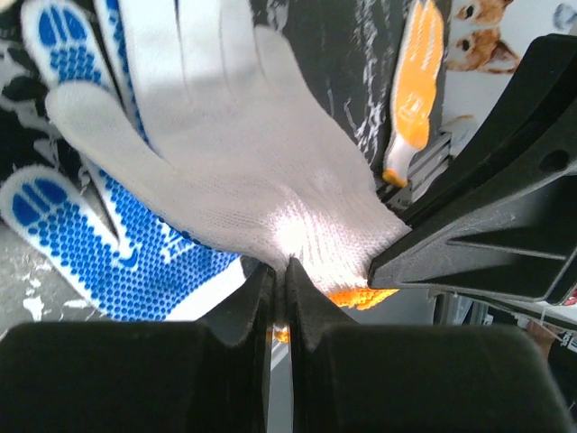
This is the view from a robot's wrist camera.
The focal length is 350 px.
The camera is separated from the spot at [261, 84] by 22 centimeters.
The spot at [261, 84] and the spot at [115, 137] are 10 centimeters apart.
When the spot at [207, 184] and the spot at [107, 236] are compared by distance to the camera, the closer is the spot at [207, 184].
